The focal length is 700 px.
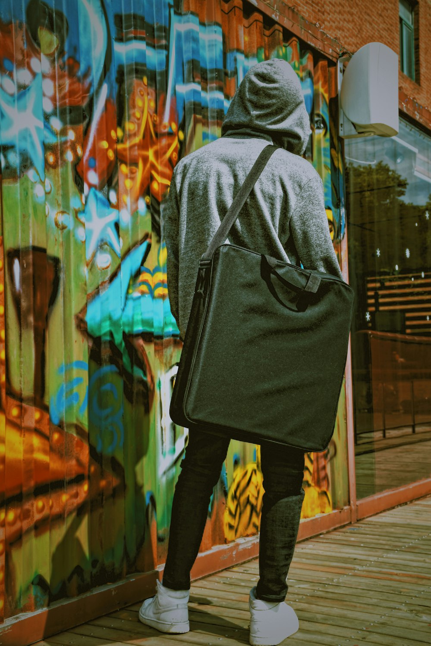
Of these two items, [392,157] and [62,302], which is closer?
[62,302]

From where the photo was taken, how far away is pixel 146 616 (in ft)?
8.64

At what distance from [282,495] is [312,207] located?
103 centimetres

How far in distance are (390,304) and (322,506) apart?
79.5 inches

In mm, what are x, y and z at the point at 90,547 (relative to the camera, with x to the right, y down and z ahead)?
(-505, 906, 2824)

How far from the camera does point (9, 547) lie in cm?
247

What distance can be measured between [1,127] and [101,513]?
156 cm

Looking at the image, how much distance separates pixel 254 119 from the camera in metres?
2.62

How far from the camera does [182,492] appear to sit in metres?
2.50

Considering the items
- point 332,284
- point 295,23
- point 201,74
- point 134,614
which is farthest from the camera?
point 295,23

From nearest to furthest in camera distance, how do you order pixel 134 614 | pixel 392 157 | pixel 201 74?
pixel 134 614
pixel 201 74
pixel 392 157

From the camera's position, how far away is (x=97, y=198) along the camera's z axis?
297cm

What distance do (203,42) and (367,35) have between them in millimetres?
6655

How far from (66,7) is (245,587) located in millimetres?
2625

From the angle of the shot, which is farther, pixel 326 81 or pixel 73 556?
pixel 326 81

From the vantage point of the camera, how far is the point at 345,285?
7.83 ft

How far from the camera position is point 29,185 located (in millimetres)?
2611

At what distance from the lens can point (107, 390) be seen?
2.96 m

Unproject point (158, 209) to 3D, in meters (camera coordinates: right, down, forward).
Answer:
(-0.27, -0.54, 3.34)

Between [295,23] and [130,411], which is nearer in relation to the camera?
[130,411]

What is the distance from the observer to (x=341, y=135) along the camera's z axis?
4902 millimetres

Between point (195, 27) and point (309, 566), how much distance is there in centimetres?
284

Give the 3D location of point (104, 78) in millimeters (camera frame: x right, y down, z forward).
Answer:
(-481, -1063, 3045)
